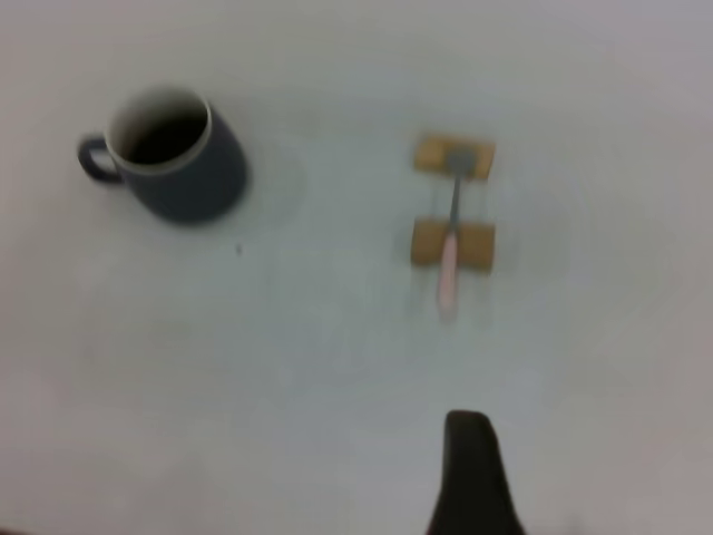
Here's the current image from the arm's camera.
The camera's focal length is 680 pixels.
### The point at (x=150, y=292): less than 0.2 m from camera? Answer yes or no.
No.

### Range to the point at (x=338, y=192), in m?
0.541

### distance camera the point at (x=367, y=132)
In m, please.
0.559

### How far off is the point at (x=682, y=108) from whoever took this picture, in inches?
21.1

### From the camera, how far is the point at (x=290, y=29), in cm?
60.7

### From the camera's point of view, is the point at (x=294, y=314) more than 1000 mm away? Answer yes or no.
No.

